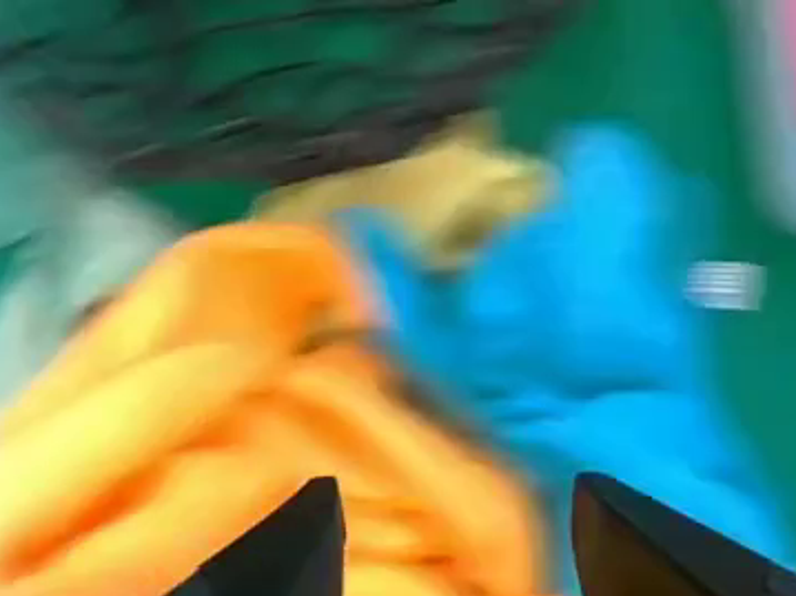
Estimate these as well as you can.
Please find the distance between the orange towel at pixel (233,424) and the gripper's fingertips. 5.4 in
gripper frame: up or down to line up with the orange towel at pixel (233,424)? down
